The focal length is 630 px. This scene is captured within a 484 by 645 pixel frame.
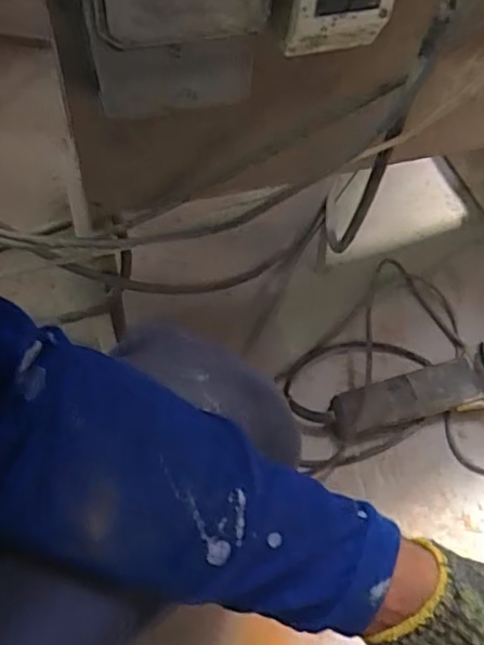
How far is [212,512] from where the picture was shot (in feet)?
1.010

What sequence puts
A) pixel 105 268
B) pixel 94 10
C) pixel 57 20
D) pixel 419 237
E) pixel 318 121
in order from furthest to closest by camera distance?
1. pixel 419 237
2. pixel 105 268
3. pixel 318 121
4. pixel 57 20
5. pixel 94 10

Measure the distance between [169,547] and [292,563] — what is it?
0.201 feet

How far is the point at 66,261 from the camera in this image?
71.1 cm

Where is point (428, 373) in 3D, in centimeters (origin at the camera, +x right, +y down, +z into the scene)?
(21.7, 5.9, 73.9)

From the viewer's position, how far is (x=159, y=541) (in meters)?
0.304

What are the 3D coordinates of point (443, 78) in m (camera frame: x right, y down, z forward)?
(0.163, -0.198, 0.502)

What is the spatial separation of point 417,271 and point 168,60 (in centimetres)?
54.9

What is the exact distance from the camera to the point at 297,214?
92.4 centimetres

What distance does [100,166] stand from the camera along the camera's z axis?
563 mm

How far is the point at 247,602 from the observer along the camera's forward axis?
323 millimetres

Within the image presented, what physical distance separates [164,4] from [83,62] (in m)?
0.092

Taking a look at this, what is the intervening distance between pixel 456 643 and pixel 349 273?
0.604m

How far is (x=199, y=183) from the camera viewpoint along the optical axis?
611 mm

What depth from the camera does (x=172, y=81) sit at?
44.8cm

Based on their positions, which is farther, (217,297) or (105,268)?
(217,297)

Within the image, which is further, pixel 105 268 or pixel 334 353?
pixel 334 353

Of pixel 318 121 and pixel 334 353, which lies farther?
pixel 334 353

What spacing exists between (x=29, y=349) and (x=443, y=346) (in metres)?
0.648

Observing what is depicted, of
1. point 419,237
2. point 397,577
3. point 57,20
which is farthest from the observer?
point 419,237

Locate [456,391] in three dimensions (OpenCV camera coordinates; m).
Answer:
(0.245, 0.078, 0.725)

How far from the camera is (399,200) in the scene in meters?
0.964
